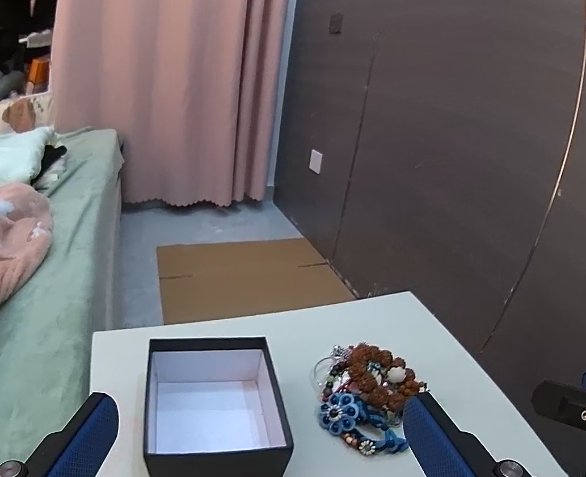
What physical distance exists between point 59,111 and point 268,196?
1179mm

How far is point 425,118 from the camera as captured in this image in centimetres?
88.7

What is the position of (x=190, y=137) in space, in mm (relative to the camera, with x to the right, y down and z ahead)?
(-451, -473, 1506)

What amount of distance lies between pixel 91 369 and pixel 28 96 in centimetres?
159.1

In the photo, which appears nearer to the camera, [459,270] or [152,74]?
[459,270]

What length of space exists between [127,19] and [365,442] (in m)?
1.587

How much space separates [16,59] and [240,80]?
1.619m

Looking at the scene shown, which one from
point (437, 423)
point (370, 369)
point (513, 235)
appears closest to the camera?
point (437, 423)

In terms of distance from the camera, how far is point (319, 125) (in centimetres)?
141.9

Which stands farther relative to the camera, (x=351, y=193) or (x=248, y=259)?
(x=248, y=259)

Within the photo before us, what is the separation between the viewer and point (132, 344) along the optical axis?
1.087 feet

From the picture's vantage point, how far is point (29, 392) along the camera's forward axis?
243 mm

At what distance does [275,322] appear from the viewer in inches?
15.92

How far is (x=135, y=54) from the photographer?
123.2 cm

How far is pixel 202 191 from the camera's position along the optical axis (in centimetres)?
167.3

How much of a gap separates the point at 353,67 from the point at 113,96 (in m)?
1.007

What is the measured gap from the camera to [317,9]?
1331 millimetres

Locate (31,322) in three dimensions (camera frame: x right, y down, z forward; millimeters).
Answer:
(-313, 90, 326)

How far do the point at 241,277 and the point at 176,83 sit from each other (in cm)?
90.0

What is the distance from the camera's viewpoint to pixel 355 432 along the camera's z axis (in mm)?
275

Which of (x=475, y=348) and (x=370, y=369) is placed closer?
(x=370, y=369)

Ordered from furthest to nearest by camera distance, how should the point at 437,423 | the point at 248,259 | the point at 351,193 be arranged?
the point at 248,259 > the point at 351,193 > the point at 437,423

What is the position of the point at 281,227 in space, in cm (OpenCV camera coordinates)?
(-5.7, -5.3, 169.2)
